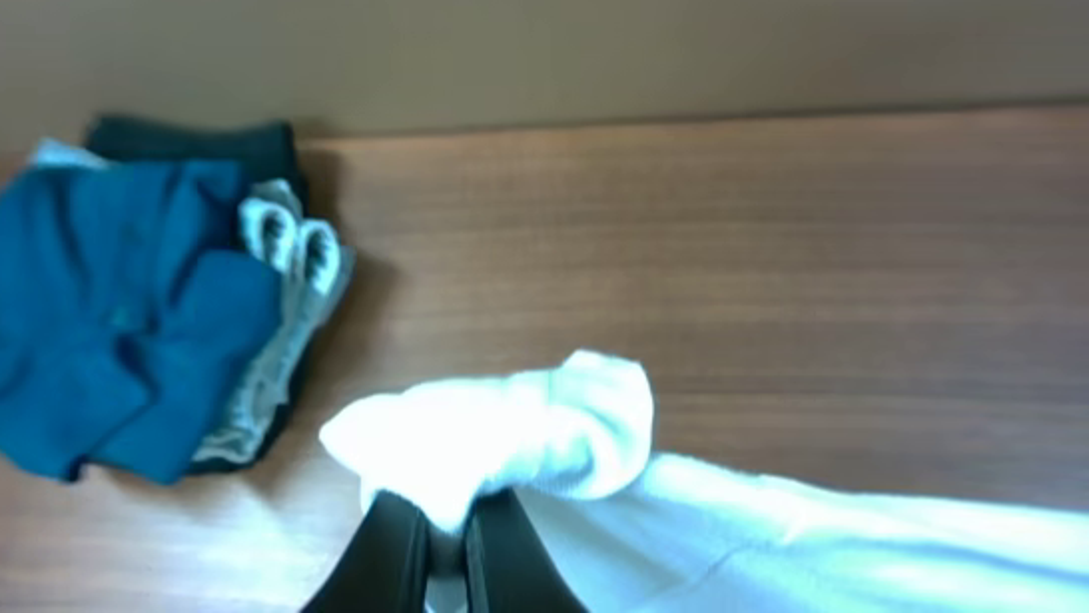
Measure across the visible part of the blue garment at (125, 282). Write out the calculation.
Real span ≈ 22.3 cm
Edge pixels: (19, 464), (195, 163)
Span in pixels = √((195 − 19)² + (464 − 163)²) = 349 px
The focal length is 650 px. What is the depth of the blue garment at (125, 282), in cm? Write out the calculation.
Depth = focal length × real span ÷ span in pixels = 650 × 22.3 ÷ 349 = 41.5 cm
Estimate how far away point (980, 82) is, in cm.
48.9
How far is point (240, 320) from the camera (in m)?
0.406
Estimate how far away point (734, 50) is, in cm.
47.2
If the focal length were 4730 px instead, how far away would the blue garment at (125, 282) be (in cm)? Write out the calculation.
Depth = focal length × real span ÷ span in pixels = 4730 × 22.3 ÷ 349 = 302.2 cm
